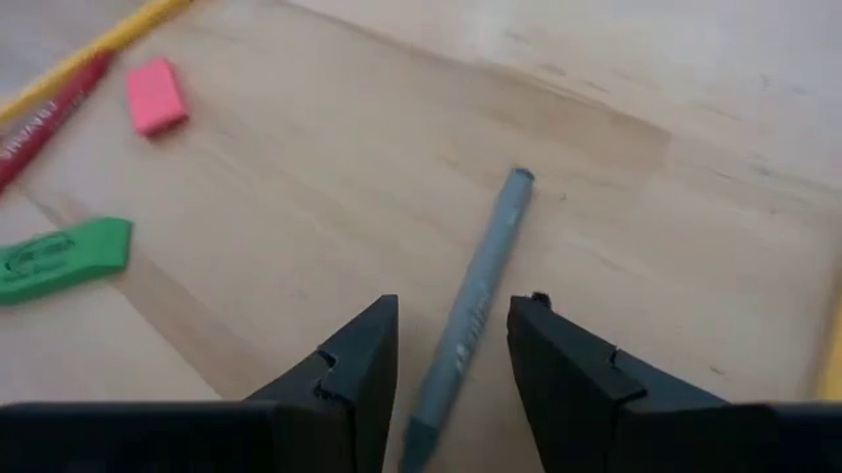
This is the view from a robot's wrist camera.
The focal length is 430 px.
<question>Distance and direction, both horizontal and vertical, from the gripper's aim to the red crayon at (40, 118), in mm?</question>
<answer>176 mm left, then 40 mm up</answer>
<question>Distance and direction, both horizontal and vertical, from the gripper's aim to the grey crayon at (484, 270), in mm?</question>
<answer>8 mm right, then 8 mm up</answer>
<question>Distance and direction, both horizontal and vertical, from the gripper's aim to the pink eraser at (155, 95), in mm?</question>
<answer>117 mm left, then 50 mm up</answer>
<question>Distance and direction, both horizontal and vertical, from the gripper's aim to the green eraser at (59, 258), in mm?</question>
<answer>128 mm left, then 1 mm up</answer>
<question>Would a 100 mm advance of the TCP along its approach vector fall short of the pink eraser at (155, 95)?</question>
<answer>no</answer>
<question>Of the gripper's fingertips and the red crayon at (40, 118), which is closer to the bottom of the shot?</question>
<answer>the gripper's fingertips</answer>
